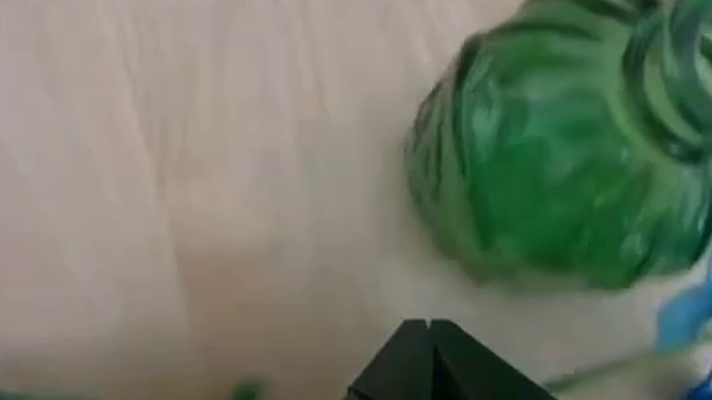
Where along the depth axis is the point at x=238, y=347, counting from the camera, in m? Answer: That's 0.140 m.
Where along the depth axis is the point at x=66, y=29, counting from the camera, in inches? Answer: 5.9 in.
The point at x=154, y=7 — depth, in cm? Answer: Maybe 15.3 cm.
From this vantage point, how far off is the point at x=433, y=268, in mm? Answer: Somewhere near 149 mm.
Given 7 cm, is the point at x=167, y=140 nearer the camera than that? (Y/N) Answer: N
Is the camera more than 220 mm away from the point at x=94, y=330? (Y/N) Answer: N
